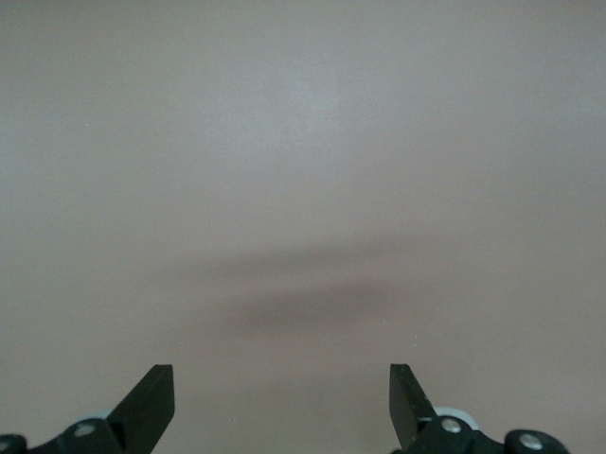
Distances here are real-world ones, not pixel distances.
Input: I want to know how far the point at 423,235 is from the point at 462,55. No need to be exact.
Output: 27 cm.
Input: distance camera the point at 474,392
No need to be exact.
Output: 63 cm.
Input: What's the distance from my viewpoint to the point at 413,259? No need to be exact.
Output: 59 cm.
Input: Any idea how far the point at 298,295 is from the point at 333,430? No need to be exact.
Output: 26 cm.
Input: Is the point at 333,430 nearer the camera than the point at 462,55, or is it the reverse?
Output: The point at 462,55.
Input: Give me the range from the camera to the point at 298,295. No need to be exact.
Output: 60 cm.
